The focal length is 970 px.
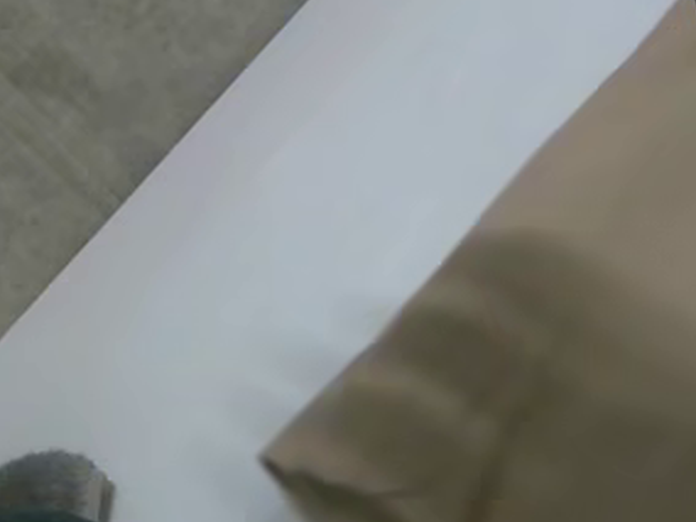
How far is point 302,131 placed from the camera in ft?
1.733

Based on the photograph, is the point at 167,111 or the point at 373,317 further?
the point at 167,111

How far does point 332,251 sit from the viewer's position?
405mm

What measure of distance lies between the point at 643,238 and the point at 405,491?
0.320 ft

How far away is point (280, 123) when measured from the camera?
56.6 centimetres

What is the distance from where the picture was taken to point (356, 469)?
29.3cm

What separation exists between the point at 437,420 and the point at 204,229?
0.267 metres

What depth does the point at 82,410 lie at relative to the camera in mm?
461

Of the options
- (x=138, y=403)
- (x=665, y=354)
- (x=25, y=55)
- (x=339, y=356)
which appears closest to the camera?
(x=665, y=354)

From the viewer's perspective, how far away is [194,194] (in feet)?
1.908

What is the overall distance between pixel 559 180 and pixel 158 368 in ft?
0.674

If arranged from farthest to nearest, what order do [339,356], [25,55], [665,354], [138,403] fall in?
[25,55] > [138,403] > [339,356] > [665,354]

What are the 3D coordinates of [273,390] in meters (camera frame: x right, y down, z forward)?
(-0.028, 0.047, 0.357)

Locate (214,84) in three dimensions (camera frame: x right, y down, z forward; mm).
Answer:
(-100, -133, 709)

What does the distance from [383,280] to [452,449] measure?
0.099 meters

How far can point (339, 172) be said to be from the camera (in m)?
0.454

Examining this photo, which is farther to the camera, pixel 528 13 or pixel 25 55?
pixel 25 55

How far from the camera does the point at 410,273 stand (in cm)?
35.3

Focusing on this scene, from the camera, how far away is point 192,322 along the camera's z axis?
44.8cm

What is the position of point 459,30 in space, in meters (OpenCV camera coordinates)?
(0.055, -0.116, 0.481)

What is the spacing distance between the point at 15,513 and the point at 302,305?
13.7 cm

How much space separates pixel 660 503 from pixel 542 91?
0.196 meters

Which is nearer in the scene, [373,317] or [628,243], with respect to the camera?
[628,243]
